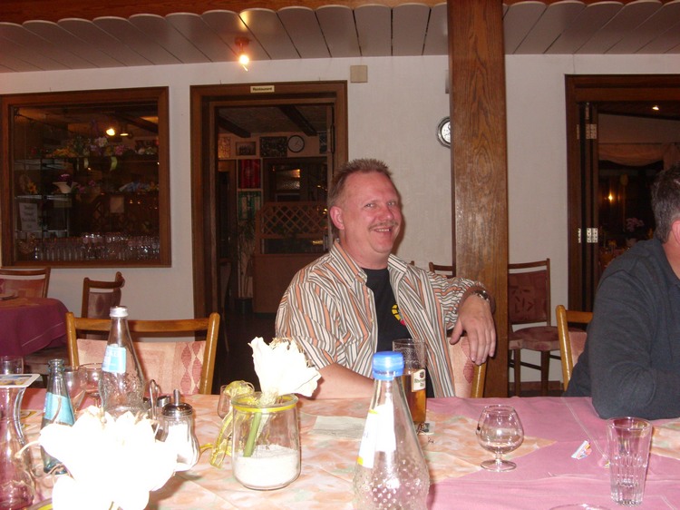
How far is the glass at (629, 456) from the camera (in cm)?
110.5
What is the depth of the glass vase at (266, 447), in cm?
121.5
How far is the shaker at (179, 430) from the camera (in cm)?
132.0
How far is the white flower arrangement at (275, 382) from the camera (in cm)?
113.8
